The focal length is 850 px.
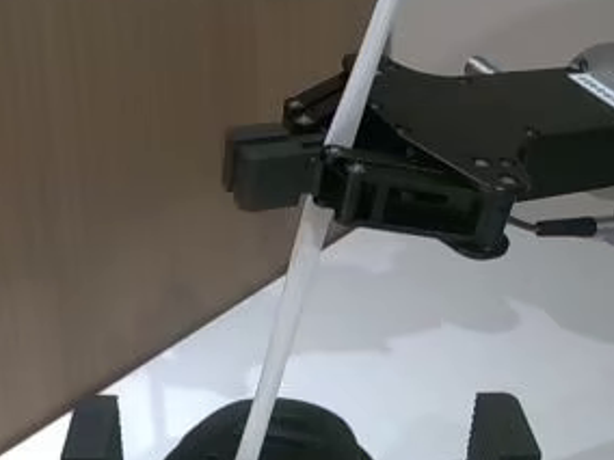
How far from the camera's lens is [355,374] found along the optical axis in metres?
0.603

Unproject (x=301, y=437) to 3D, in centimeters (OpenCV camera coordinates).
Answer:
(-0.2, 8.2, 33.6)

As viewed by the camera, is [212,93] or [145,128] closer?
[145,128]

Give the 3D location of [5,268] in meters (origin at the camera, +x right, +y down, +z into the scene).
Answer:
(-0.176, 0.023, 0.489)

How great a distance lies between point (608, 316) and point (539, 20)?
28.2cm

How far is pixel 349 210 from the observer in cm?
24.8

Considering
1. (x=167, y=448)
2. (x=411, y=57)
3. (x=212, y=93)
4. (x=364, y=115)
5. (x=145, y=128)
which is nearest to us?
(x=364, y=115)

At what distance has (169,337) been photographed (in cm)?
64.0

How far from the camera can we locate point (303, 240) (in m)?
0.270

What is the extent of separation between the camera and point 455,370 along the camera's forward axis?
0.611 meters

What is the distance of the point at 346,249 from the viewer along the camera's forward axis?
827 millimetres

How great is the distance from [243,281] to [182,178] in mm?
133

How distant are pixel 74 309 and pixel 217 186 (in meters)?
0.164

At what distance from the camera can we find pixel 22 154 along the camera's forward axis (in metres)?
0.487

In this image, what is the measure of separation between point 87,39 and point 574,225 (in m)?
0.314

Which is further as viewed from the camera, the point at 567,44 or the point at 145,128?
the point at 567,44

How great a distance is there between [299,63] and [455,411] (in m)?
0.329

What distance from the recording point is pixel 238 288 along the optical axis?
2.337ft

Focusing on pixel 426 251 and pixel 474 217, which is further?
pixel 426 251

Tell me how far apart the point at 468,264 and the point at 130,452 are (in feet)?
1.297

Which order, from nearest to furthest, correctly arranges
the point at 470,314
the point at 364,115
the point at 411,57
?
the point at 364,115
the point at 470,314
the point at 411,57

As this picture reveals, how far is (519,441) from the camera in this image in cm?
16.4

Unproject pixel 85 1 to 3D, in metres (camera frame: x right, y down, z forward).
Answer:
(-0.133, -0.138, 0.508)
